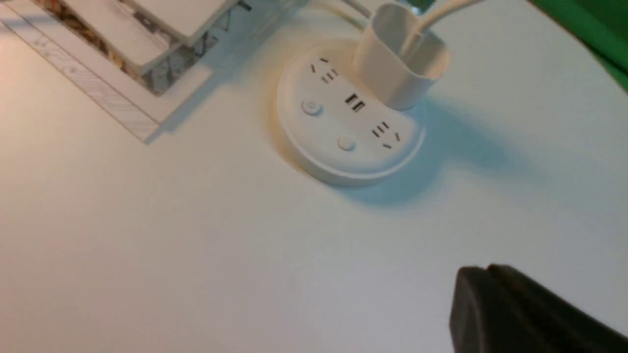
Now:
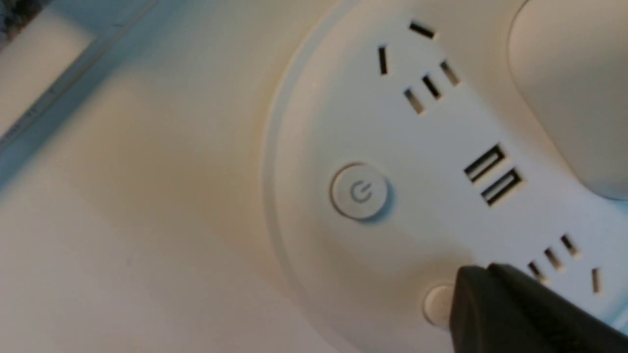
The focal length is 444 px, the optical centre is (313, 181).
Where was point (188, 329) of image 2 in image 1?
[248, 176]
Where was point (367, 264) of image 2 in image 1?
[315, 130]
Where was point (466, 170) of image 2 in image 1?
[346, 101]
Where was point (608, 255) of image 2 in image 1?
[399, 128]
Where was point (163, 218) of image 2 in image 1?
[237, 134]
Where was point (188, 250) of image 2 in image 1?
[247, 146]
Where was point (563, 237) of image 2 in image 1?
[383, 122]
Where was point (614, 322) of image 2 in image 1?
[408, 153]
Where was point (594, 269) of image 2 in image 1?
[396, 133]
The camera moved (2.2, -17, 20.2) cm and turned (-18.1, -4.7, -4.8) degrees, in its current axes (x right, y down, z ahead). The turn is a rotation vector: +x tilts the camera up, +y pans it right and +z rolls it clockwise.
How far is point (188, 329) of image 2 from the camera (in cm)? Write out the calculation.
In image 1: (248, 176)
Lens distortion: small
Without the rotation = (248, 176) rotated by (18.1, 4.7, 4.8) degrees = (289, 27)
Disparity in y = 27 - 329 = -302 px
Pixels from centre = 27 - 181 = -154 px
Depth = (focal length · move down - pixels from centre · move ahead) / disparity = (444 · (-17) - (-154) · 20.2) / (-302) = (-7548 - (-3110.8)) / (-302) = -4437.2 / (-302) = 14.7 cm
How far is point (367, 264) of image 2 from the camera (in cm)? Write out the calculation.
In image 1: (315, 130)
Lens distortion: small
Without the rotation = (315, 130) rotated by (18.1, 4.7, 4.8) degrees = (365, -21)
Disparity in y = -21 - 264 = -285 px
Pixels from centre = -21 - 181 = -202 px
Depth = (focal length · move down - pixels from centre · move ahead) / disparity = (444 · (-17) - (-202) · 20.2) / (-285) = (-7548 - (-4080.4)) / (-285) = -3467.6 / (-285) = 12.2 cm
